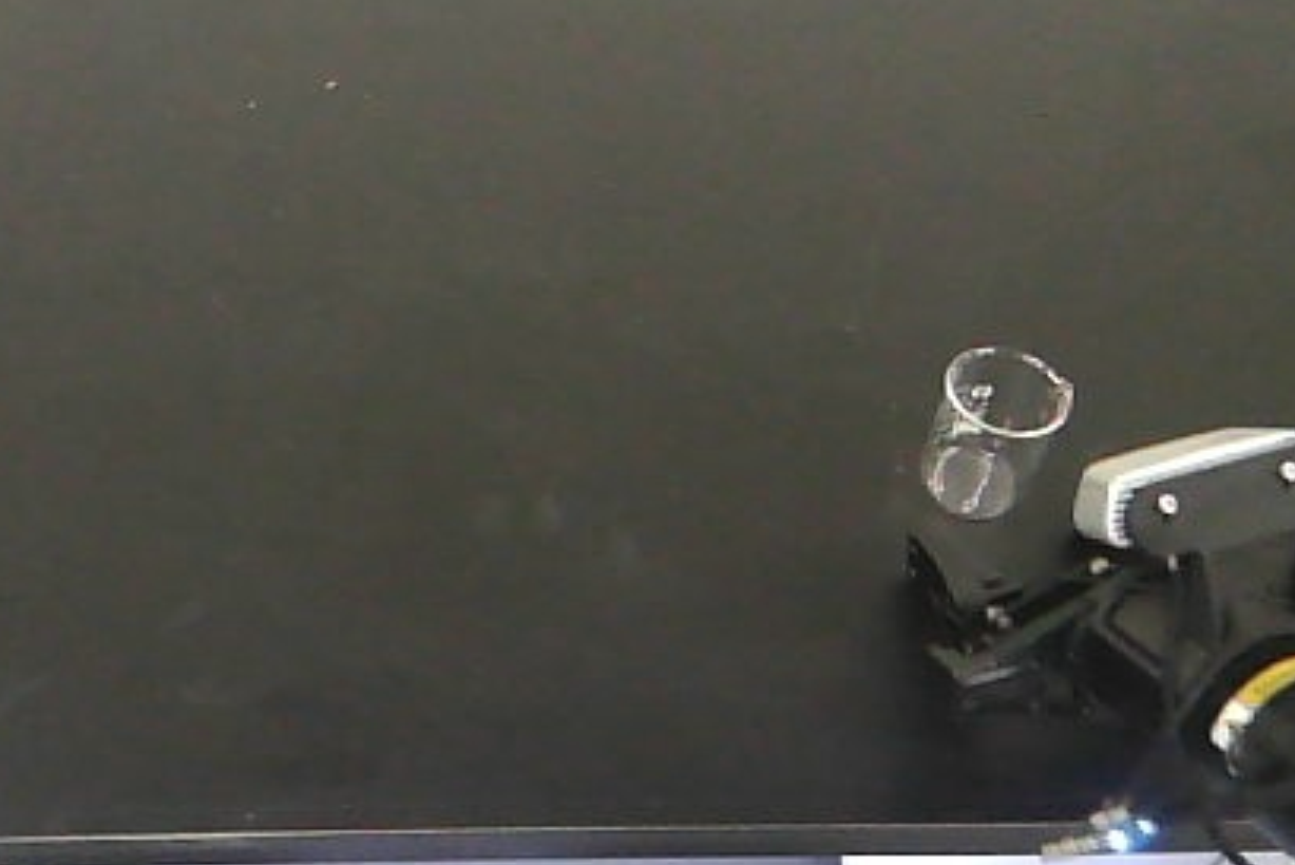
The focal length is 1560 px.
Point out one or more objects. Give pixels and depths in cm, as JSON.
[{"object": "small clear glass beaker", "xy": [995, 400], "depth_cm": 64.8}]
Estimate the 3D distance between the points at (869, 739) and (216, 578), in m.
0.26
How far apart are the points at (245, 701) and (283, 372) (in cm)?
17.0
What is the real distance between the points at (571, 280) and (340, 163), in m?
0.14
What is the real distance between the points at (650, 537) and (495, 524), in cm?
6.5
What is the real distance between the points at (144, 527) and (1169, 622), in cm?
39.0
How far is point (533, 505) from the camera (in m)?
0.66
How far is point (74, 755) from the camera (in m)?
0.58
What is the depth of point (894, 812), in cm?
56.8
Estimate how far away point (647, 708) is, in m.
0.59
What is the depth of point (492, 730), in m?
0.59
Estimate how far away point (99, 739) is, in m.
0.58
